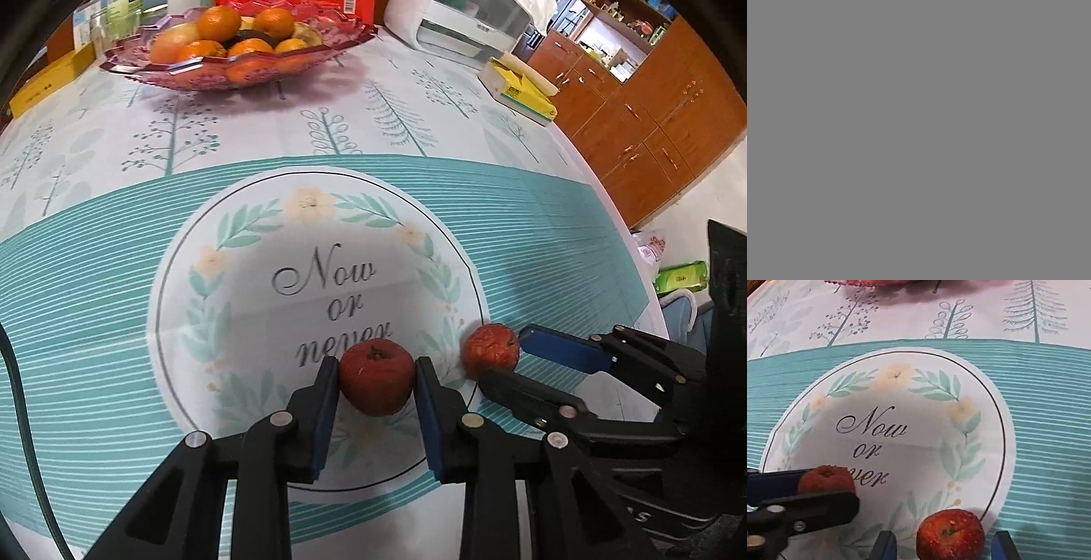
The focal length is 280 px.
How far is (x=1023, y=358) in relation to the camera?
20.9 cm

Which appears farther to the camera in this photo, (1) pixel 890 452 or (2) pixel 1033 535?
(1) pixel 890 452

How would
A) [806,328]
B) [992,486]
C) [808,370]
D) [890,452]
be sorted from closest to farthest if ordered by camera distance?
[992,486] → [890,452] → [808,370] → [806,328]

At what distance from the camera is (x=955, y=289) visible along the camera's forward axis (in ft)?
0.975

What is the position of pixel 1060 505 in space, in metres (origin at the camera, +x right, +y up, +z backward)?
(0.080, -0.046, -0.137)

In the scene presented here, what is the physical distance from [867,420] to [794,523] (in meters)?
0.110

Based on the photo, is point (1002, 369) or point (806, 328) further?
point (806, 328)

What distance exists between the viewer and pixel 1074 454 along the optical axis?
0.152 m

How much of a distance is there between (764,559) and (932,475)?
4.48 inches

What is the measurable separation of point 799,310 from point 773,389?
18.0 cm

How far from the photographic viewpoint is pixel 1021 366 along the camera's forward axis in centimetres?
20.4

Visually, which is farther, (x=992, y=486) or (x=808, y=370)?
(x=808, y=370)

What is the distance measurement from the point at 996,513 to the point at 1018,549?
0.024 meters

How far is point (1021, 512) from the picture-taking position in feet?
0.463

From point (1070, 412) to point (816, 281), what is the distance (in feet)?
1.575

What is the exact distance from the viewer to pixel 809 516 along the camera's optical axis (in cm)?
11.6

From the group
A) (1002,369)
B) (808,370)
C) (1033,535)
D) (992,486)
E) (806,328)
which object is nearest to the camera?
(1033,535)

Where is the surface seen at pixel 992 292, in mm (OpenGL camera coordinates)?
(76, 143, -278)

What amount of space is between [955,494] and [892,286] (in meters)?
0.294

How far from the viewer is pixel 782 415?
0.244m

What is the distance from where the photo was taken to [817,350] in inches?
11.46

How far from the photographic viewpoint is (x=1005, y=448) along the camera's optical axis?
0.166 meters

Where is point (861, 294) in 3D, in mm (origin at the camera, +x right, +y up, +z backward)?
(-80, 175, -352)
